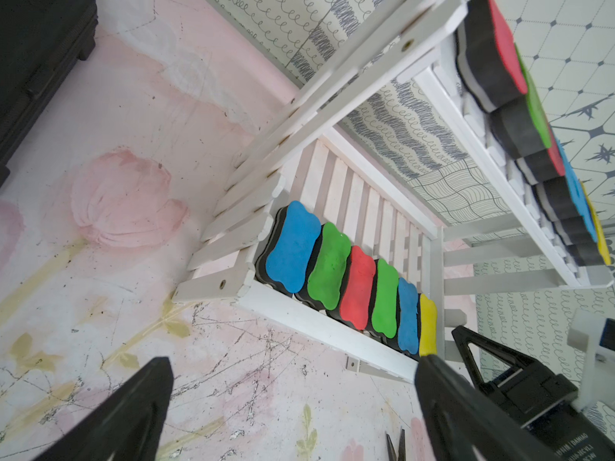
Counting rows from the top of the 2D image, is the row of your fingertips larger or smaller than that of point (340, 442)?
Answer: The row number is smaller for the fingertips.
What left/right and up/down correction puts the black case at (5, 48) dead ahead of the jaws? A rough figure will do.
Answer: Move 23 cm to the left and 11 cm up to align with the black case at (5, 48).
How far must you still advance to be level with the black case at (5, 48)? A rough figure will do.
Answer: Approximately 18 cm.
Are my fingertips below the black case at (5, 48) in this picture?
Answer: Yes.
